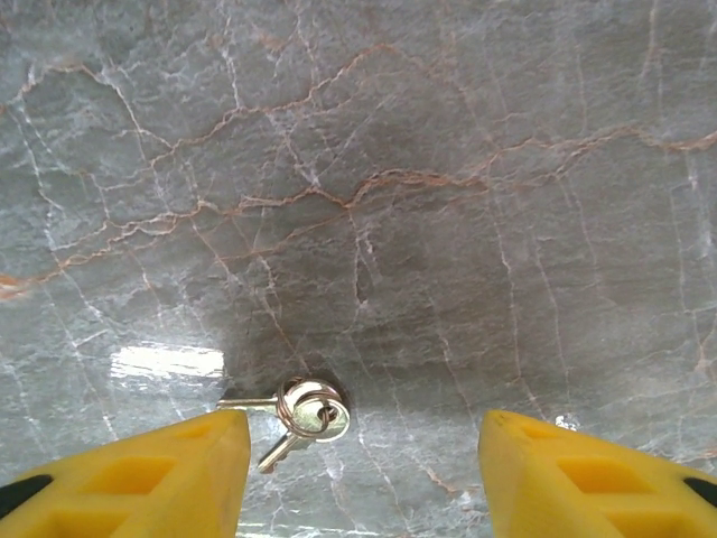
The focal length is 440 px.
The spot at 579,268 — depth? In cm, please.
10.0 cm

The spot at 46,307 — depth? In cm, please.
10.5 cm

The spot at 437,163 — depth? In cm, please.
9.6 cm

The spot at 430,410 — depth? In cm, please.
10.9 cm

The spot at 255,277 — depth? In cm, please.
10.2 cm

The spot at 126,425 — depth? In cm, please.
11.2 cm

